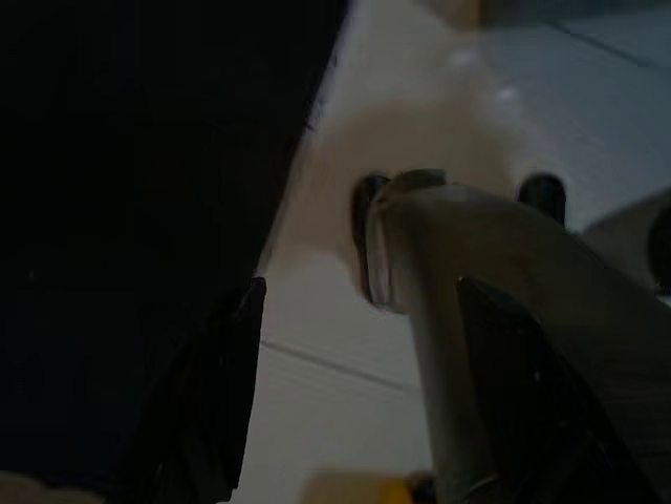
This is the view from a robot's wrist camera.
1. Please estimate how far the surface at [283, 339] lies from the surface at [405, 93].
14.6 inches
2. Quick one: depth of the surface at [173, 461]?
2.5 inches
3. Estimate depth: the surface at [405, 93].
21.3 inches
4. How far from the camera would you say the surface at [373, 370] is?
24.4 inches
